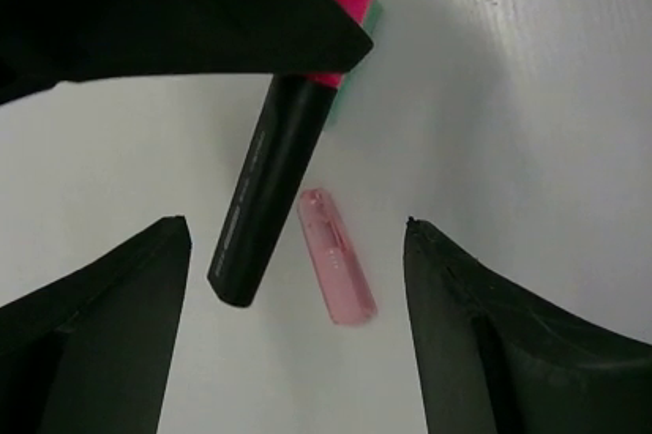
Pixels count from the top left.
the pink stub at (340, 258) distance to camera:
37 centimeters
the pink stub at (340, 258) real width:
3 centimeters
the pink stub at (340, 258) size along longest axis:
9 centimeters
